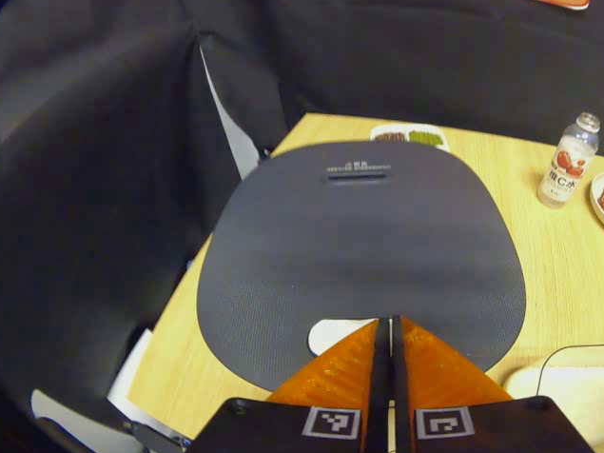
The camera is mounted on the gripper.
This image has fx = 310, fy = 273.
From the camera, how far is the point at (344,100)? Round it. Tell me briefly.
Around 75 cm.
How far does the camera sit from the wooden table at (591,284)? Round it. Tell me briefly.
30 cm or so.
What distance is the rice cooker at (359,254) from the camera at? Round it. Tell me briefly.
Roughly 18 cm.
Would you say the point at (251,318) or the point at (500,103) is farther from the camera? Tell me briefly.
The point at (500,103), I'd say.
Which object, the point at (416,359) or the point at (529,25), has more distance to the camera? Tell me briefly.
The point at (529,25) sits farther back.
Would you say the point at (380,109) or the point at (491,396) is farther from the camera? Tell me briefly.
I think the point at (380,109).
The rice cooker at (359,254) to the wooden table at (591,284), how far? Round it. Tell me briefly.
About 41 cm, straight-line.
